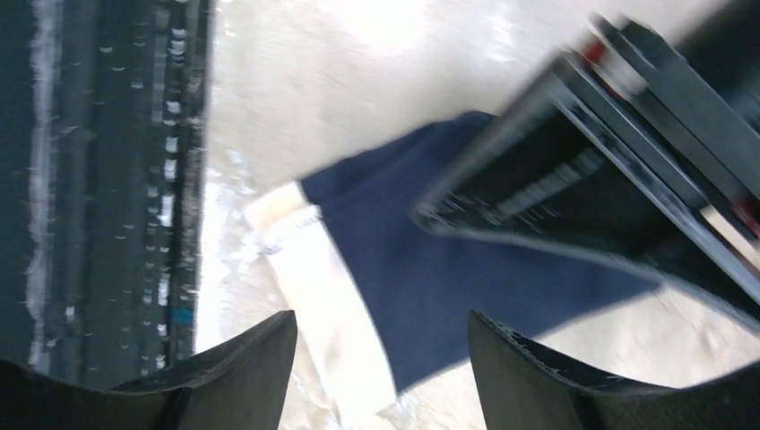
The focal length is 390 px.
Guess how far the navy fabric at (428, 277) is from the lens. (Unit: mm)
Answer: 234 mm
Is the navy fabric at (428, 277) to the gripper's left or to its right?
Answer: Right
